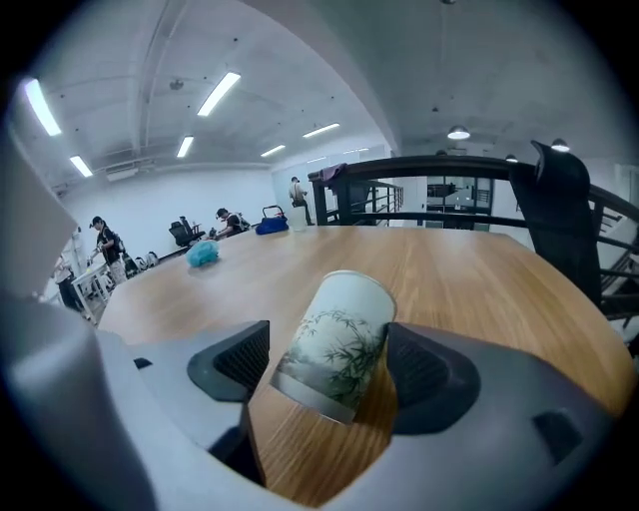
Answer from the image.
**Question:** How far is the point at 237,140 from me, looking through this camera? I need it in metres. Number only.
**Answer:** 4.532

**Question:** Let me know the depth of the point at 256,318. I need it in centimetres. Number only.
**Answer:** 17.6

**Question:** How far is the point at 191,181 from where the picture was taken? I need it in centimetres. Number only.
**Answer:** 409.9

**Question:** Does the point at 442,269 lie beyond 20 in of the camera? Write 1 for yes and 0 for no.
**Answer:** 0

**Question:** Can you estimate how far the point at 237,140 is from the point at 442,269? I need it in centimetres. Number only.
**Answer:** 703.6

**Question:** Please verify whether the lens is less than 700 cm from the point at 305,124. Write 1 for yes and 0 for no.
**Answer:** 1

